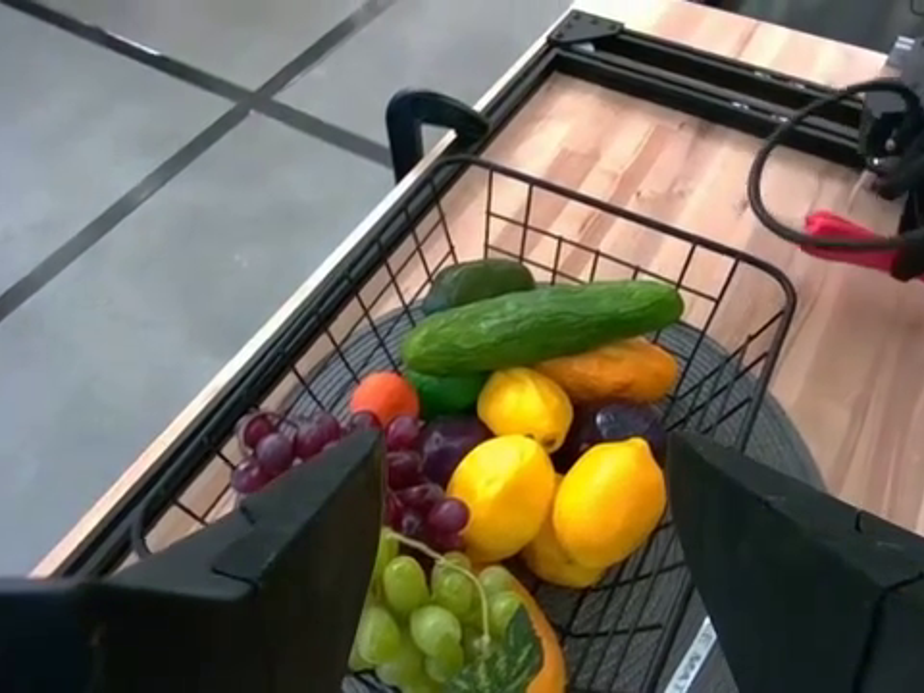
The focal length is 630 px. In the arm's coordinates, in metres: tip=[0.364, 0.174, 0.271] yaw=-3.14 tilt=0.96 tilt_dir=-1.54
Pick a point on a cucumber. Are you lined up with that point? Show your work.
Cucumber: at (539, 326)
Where the gripper would land if lowered vertically: (528, 645)
Gap right in the image ~ 0.014 m
Gap up in the image ~ 0.167 m
Image right, in the arm's axes = (cos(yaw), sin(yaw)) = (cos(-3.14), sin(-3.14)) = (-1.000, -0.002)
Image up, in the arm's axes = (-sin(yaw), cos(yaw)) = (0.002, -1.000)
Move = gap right * image right + gap up * image up = 0.014 * (-1.000, -0.002) + 0.167 * (0.002, -1.000) = (-0.014, -0.167) m
New position = tip + move = (0.364, 0.174) + (-0.014, -0.167) = (0.350, 0.007) m
Length of the move = sqrt((-0.014)**2 + (-0.167)**2) = 0.168 m
Lined up (within 0.02 m)? 0.168 >= 0.02, so no
